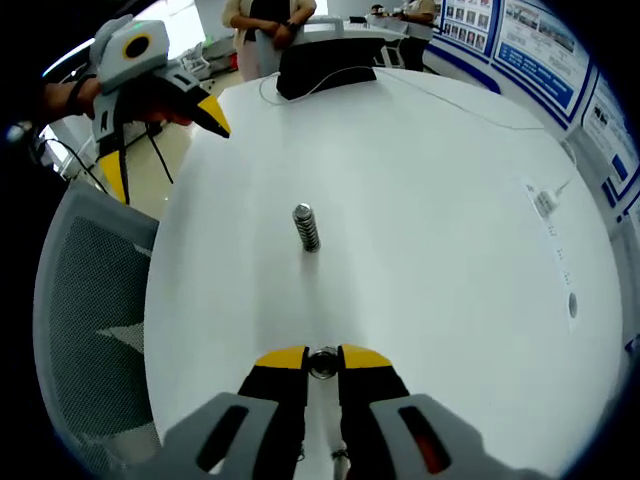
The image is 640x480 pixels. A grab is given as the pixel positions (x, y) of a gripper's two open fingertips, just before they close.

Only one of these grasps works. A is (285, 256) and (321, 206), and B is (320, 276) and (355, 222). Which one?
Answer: A

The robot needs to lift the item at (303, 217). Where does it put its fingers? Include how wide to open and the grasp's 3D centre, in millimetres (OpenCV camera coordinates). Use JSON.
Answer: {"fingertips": [[283, 227], [333, 238]], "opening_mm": 45, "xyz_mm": [-14, -12, 174]}

